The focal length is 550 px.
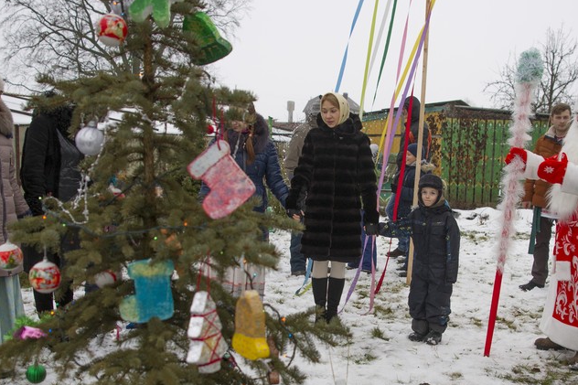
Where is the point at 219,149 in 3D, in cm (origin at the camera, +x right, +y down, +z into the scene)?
(-22, -13, 175)

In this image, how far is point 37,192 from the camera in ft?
12.5

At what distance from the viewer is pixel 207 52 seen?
1.92 metres

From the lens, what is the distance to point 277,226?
1.79 m

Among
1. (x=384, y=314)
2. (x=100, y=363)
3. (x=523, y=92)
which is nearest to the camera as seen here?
(x=100, y=363)

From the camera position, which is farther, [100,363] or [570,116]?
[570,116]

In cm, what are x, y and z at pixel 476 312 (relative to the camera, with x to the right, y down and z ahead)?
(187, 120, 555)

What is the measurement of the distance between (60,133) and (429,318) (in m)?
3.31

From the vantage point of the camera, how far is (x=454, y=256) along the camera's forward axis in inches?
181

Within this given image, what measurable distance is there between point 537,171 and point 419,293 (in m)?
1.51

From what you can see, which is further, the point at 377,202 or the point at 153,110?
the point at 377,202

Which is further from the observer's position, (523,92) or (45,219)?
(523,92)

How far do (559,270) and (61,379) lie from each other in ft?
12.0

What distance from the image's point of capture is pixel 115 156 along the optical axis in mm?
1808

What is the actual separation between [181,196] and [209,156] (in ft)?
0.76

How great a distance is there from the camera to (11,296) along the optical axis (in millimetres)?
3539

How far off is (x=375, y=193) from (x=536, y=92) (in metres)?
1.36

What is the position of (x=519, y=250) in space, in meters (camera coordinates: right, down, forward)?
(3.41, 0.87, 8.36)

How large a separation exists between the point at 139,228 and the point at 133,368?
480 millimetres

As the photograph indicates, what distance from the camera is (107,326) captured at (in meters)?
1.81

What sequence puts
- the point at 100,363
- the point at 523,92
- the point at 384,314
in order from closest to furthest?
the point at 100,363, the point at 523,92, the point at 384,314

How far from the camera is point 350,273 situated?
7.08 m

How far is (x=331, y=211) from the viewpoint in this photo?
439 cm
